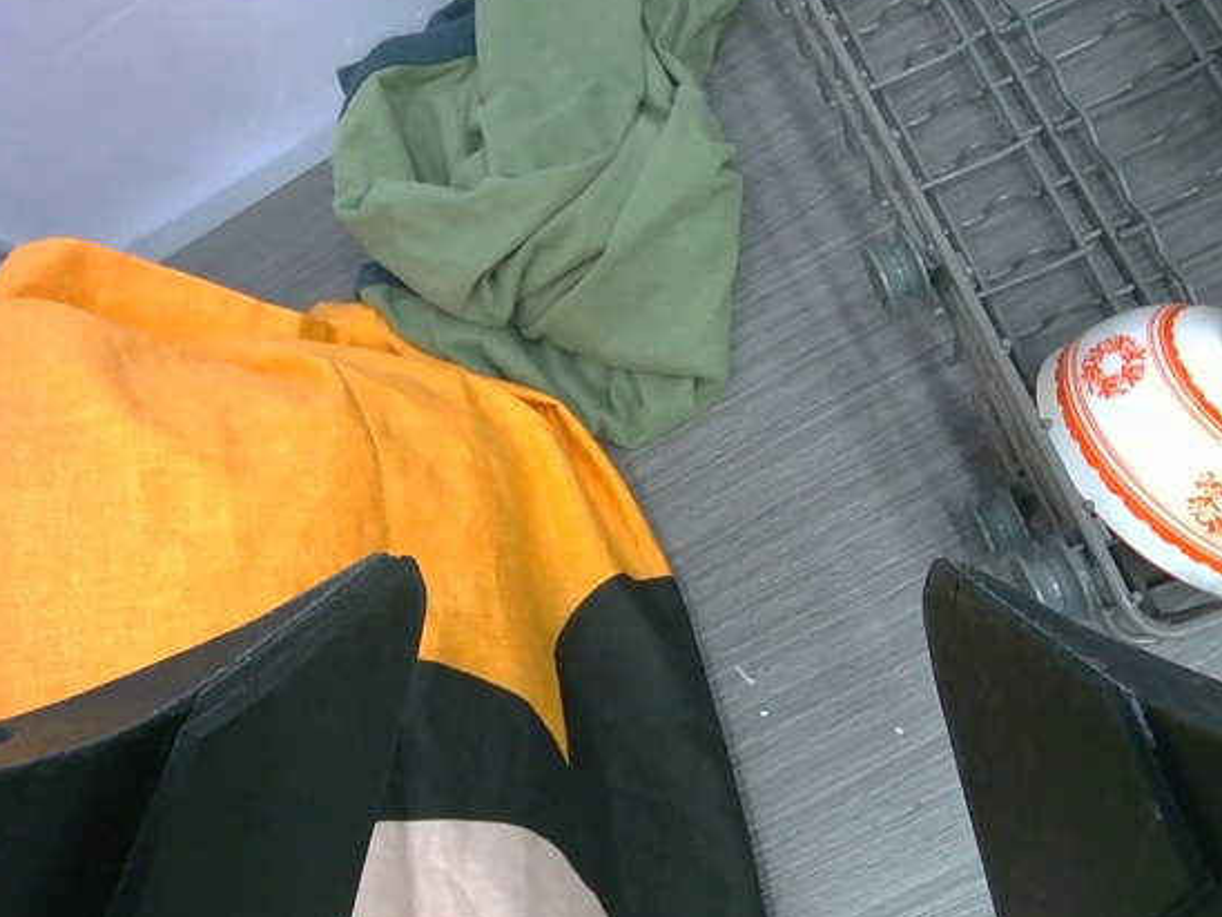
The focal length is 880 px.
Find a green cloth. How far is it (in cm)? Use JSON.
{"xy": [542, 188], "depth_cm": 36.9}
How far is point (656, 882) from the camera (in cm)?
32.8
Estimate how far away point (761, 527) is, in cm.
38.8
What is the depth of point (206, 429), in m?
0.285
